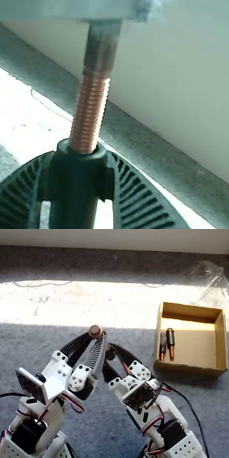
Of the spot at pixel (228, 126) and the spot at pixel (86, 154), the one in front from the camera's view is the spot at pixel (86, 154).
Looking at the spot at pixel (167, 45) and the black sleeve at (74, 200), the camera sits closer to the black sleeve at (74, 200).
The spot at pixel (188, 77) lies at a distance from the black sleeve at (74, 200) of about 0.397 metres.
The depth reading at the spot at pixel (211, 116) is 0.480 metres.
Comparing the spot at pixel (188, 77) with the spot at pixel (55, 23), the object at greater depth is the spot at pixel (55, 23).
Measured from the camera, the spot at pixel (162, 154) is 0.477 metres away.
